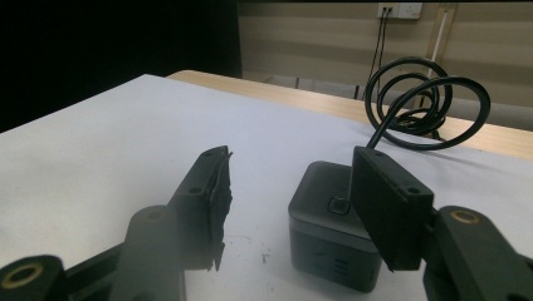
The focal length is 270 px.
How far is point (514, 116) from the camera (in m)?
1.197
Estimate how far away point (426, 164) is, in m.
0.277
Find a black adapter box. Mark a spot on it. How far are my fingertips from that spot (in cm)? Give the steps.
Where the fingertips would meet: at (287, 166), depth: about 11.2 cm
Black adapter box: at (333, 251), depth: about 16.6 cm
Ahead = object depth - fingertip depth = 16.6 - 11.2 = 5.4 cm
Right of the fingertips: about 3.2 cm
Down from the fingertips: about 5.5 cm
Straight-line distance = sqrt(ahead^2 + right^2 + down^2) = sqrt(5.4^2 + 3.2^2 + 5.5^2) = 8.3 cm
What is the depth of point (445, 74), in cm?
28.9
